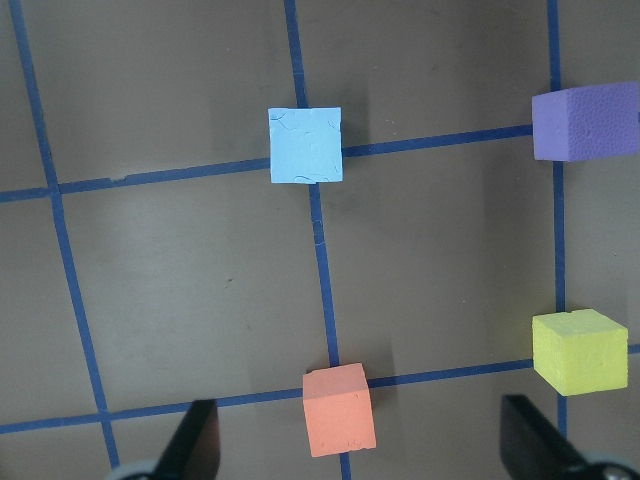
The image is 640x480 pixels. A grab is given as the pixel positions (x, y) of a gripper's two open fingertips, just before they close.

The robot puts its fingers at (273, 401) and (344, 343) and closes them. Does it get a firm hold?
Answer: No

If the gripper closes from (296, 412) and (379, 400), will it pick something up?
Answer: Yes

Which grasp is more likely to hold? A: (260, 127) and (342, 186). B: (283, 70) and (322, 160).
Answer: A

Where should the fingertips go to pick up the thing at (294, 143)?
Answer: [[261, 146], [351, 145]]

